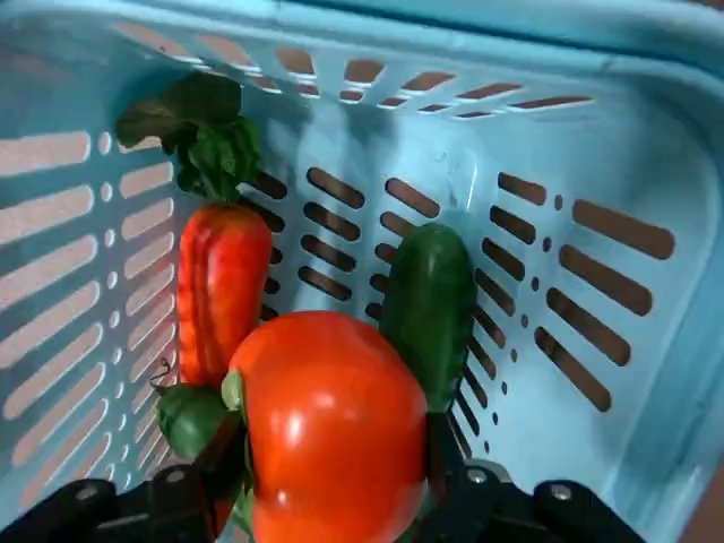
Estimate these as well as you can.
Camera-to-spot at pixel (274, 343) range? 0.144 m
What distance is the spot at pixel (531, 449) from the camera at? 0.171 m
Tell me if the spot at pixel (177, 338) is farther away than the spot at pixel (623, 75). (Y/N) Y
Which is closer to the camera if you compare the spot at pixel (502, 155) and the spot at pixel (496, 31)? The spot at pixel (496, 31)
